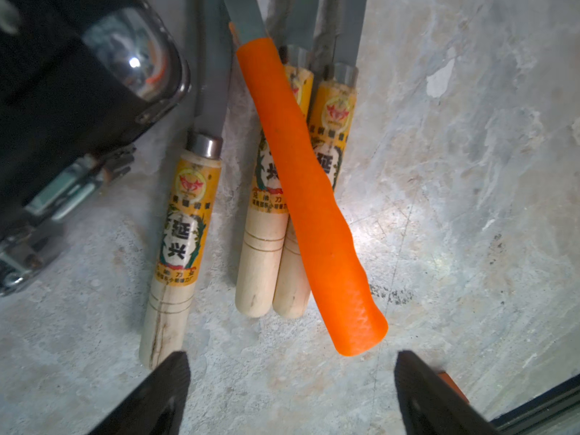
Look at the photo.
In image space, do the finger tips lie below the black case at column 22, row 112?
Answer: Yes.
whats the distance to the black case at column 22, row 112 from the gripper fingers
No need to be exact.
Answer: 11 cm.
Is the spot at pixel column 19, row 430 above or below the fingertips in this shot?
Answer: Below.
